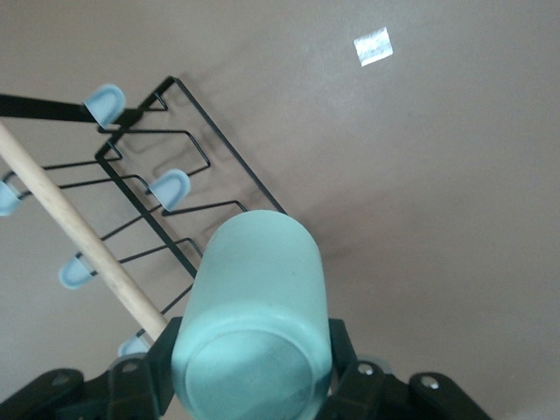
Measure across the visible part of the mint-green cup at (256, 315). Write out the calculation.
Real span ≈ 5.2 cm
Endpoints: (184, 315), (326, 315)
Span in pixels = 326 − 184 = 142 px
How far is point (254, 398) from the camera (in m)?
0.112
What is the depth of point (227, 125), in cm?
35.3
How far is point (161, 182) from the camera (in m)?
0.220
